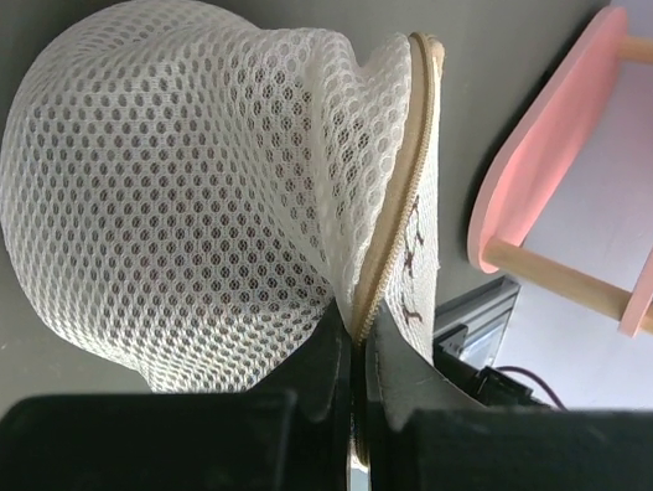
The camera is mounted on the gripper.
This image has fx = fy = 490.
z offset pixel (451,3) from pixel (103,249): 201 mm
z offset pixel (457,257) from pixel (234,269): 407 mm
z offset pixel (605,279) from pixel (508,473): 689 mm
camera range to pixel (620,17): 583 mm
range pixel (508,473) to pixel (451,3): 387 mm
